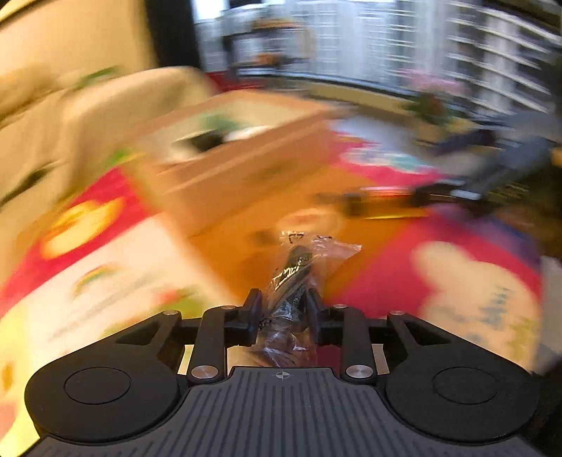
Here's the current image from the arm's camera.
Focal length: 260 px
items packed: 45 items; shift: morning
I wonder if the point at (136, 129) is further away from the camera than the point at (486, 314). yes
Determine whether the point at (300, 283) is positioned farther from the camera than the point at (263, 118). no
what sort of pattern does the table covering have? bright, multicoloured patches and blobs
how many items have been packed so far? 45 items have been packed so far.
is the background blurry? yes, it's quite blurry
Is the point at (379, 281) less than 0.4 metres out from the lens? yes
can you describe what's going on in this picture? a black gripper is reaching over a table with a colourful covering, and a small clear plastic packet with something dark inside is right by its fingers. behind it there's an open box and a few other blurry items. the room in the background is out of focus.
